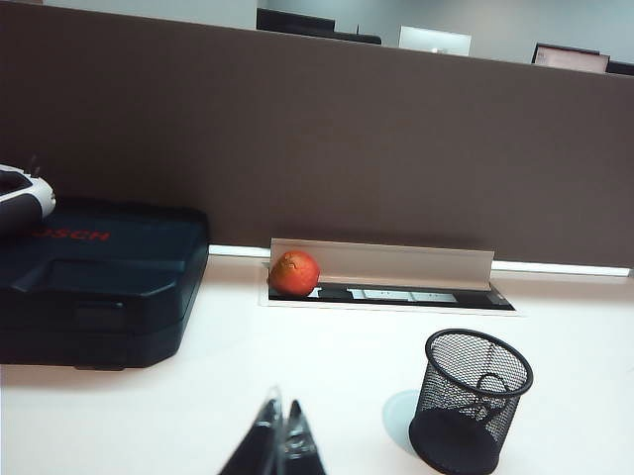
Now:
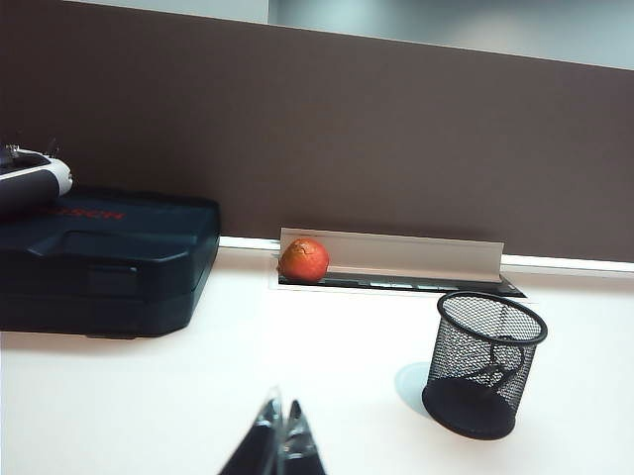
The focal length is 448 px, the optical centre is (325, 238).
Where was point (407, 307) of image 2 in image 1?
[397, 324]
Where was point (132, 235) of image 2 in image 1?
[118, 261]
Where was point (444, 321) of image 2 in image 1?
[431, 366]
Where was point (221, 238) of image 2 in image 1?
[210, 247]
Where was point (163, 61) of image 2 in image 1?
[147, 70]
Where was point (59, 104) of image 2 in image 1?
[41, 114]
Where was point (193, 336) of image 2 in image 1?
[183, 365]
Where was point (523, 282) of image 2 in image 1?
[513, 291]
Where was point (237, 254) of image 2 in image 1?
[227, 263]
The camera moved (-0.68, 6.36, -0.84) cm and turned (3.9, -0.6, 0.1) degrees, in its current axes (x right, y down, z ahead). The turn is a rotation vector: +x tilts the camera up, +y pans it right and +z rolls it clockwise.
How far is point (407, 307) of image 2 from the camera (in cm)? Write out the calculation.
Same point in image 1: (397, 324)
Lens distortion: small
Without the rotation = (397, 324) rotated by (-3.9, 0.6, -0.1) degrees = (403, 356)
Shift in y = 356 - 307 = 49 px
Pixels from centre = 356 - 238 = 118 px
Depth = (focal length * move down - pixels from centre * move ahead) / shift = (448 * 6.36 - 118 * (-0.84)) / 49 = (2849.28 - (-99.12)) / 49 = 2948.4 / 49 = 60.2 cm
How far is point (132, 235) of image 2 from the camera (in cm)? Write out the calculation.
Same point in image 1: (118, 261)
Lens distortion: small
Without the rotation = (118, 261) rotated by (-3.9, 0.6, -0.1) degrees = (123, 292)
Shift in y = 292 - 235 = 57 px
Pixels from centre = 292 - 238 = 54 px
Depth = (focal length * move down - pixels from centre * move ahead) / shift = (448 * 6.36 - 54 * (-0.84)) / 57 = (2849.28 - (-45.36)) / 57 = 2894.64 / 57 = 50.8 cm
